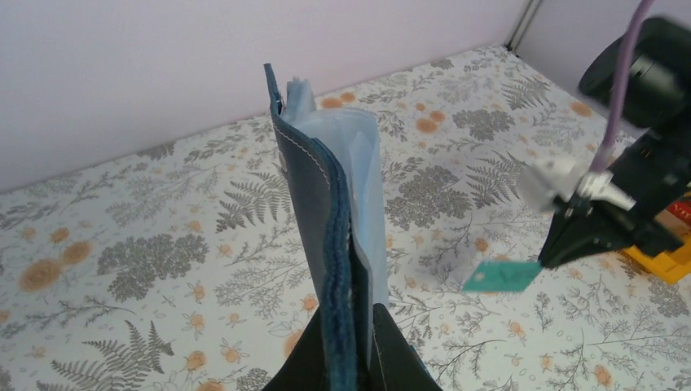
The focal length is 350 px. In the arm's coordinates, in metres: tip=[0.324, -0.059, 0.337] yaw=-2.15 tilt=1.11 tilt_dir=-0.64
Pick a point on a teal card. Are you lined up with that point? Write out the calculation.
Teal card: at (499, 276)
Going straight down, the gripper lands at: (353, 322)
Offset right in the image ≈ 0.185 m
Offset up in the image ≈ 0.133 m
Image right, in the arm's axes = (cos(yaw), sin(yaw)) = (cos(-2.15), sin(-2.15)) = (-0.547, -0.837)
Image up, in the arm's axes = (-sin(yaw), cos(yaw)) = (0.837, -0.547)
Move = offset right × image right + offset up × image up = 0.185 × (-0.547, -0.837) + 0.133 × (0.837, -0.547) = (0.010, -0.228) m
New position = tip + move = (0.324, -0.059) + (0.010, -0.228) = (0.334, -0.287) m
Distance to move = √(0.010² + (-0.228)²) = 0.228 m
Lined up (within 0.02 m)? 0.228 ≥ 0.02, so no
